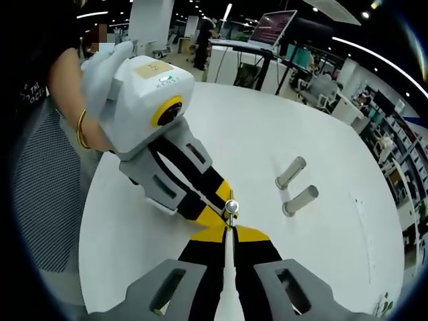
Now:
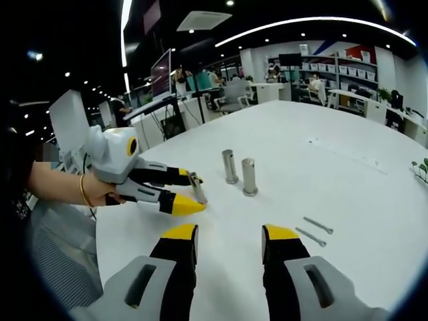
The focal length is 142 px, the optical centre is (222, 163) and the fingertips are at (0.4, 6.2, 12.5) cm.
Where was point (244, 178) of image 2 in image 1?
[296, 198]
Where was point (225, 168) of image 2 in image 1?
[286, 171]
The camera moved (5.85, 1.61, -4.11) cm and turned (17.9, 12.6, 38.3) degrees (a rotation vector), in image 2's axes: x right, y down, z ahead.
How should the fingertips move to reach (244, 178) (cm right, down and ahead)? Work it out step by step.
In image 1: (296, 198)
Lens distortion: too large to triangulate
Depth by eye ≈ 22.2 cm
Right of the camera = (x - centre x) · depth / focal length = (244 - 222) · 22.2 / 142 = 3.4 cm
Down from the camera = (y - centre y) · depth / focal length = (178 - 163) · 22.2 / 142 = 2.3 cm
From the fingertips = (right, down, depth) - fingertips = (3.4, 2.3, 22.2) - (0.4, 6.2, 12.5) = (3.0, -3.9, 9.7) cm
Would the fingertips close on that exact spot? no
